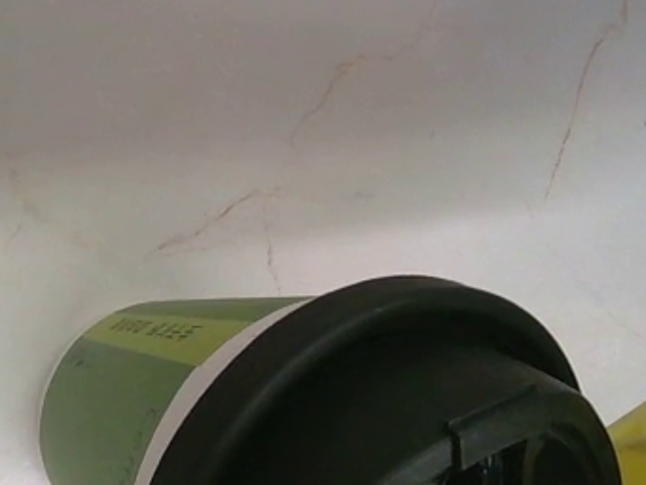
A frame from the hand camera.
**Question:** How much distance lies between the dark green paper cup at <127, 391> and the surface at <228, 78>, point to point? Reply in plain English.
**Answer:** Best guess: 11.2 centimetres.

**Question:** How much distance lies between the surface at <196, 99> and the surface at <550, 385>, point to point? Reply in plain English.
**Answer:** Best guess: 13.8 centimetres.

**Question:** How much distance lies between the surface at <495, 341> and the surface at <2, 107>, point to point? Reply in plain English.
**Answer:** Best guess: 13.2 centimetres.

